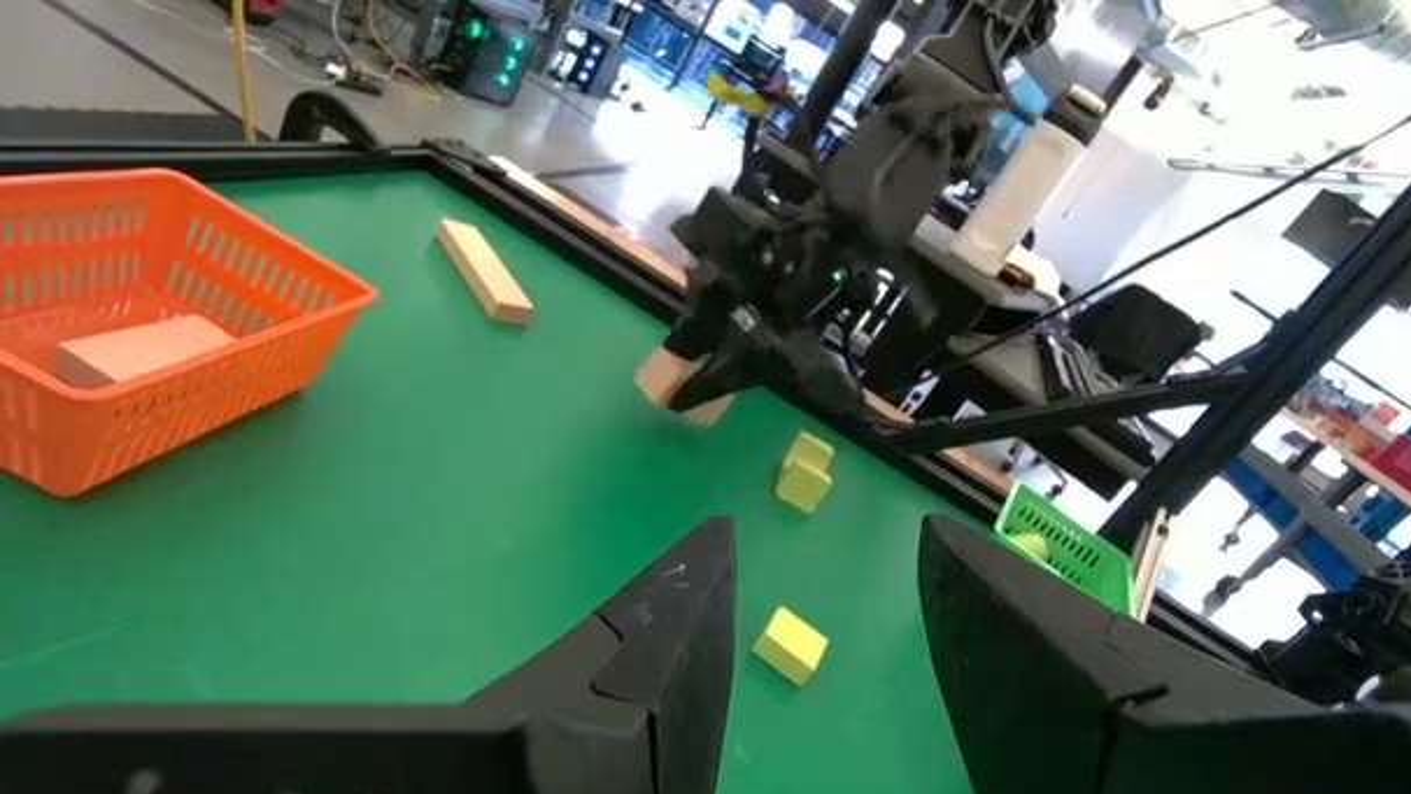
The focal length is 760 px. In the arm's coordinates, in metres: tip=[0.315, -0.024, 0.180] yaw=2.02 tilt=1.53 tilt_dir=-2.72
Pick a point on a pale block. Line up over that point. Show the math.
Pale block: pixel (117, 357)
Spot straight below the gripper: below the image
Offset right in the image ≈ -0.207 m
Offset up in the image ≈ 0.184 m
Image right, in the arm's axes = (cos(yaw), sin(yaw)) = (cos(2.02), sin(2.02)) = (-0.434, 0.901)
Image up, in the arm's axes = (-sin(yaw), cos(yaw)) = (-0.901, -0.434)
Move = offset right × image right + offset up × image up = -0.207 × (-0.434, 0.901) + 0.184 × (-0.901, -0.434) = (-0.076, -0.266) m
Goal = tip + move = (0.315, -0.024) + (-0.076, -0.266) = (0.239, -0.290) m
Length of the move = √((-0.076)² + (-0.266)²) = 0.277 m
Lined up to begin with (within 0.02 m)? 0.277 ≥ 0.02, so no
